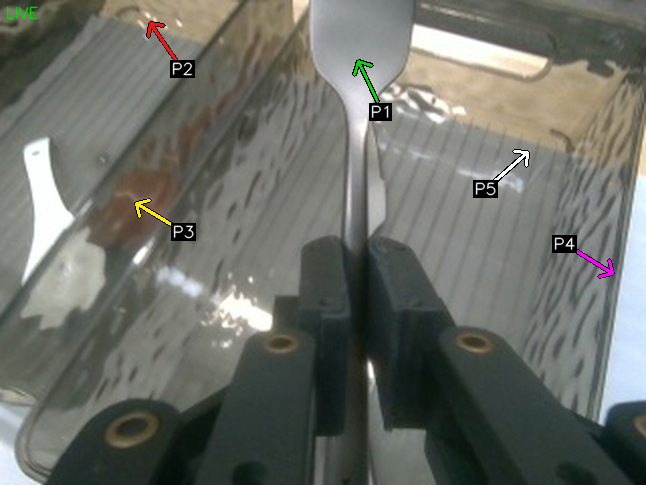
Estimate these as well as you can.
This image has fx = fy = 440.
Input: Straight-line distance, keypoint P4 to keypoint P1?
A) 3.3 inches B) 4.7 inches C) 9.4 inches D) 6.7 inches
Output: B
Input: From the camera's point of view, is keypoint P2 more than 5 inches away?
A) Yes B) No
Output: A
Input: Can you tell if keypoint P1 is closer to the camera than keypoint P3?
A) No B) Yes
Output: B
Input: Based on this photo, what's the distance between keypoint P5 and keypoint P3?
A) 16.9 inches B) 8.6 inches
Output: B
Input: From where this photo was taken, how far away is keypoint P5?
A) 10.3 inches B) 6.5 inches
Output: A
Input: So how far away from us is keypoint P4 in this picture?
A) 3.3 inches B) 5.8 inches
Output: B
